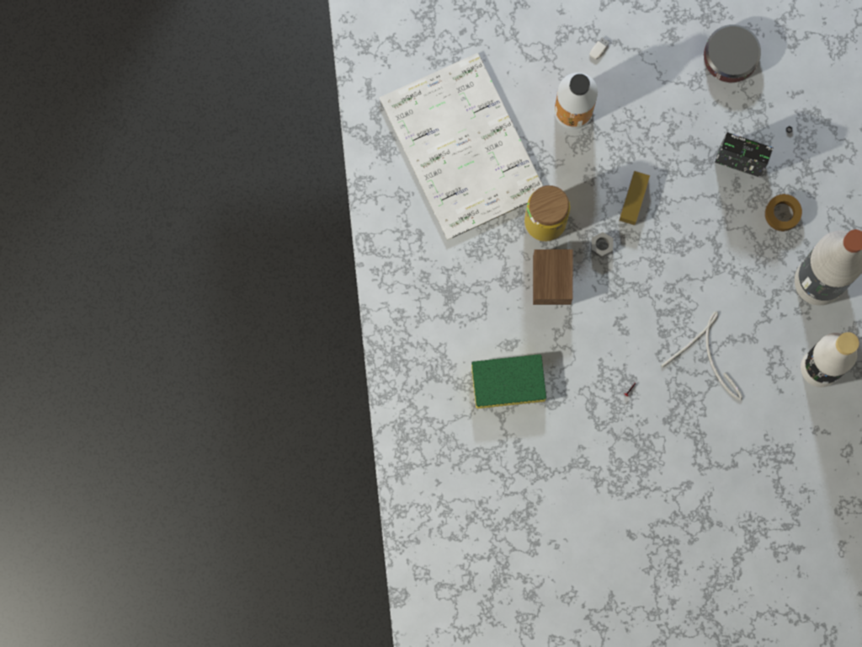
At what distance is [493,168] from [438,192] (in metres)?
0.091

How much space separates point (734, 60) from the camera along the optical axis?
3.466 m

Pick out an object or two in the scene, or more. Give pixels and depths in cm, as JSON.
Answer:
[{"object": "bottle", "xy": [576, 100], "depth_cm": 336.3}, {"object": "sponge", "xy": [508, 381], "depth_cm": 338.8}]

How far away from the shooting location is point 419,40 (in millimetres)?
3508

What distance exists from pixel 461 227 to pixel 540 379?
263 millimetres

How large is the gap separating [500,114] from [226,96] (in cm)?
88.4

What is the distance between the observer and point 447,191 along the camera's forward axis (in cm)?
345.7

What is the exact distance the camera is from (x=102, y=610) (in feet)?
13.285

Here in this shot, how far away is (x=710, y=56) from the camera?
3467mm

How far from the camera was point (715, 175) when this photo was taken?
11.388 feet

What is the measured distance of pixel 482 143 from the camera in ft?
11.385

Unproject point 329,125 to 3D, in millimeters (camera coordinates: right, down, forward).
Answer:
(-187, -366, 4200)

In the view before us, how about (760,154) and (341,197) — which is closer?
(760,154)

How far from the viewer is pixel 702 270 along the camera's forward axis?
3446 mm

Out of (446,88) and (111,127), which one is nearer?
(446,88)

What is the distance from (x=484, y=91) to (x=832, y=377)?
686mm

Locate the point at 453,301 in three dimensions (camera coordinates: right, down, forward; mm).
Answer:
(34, -34, 3438)
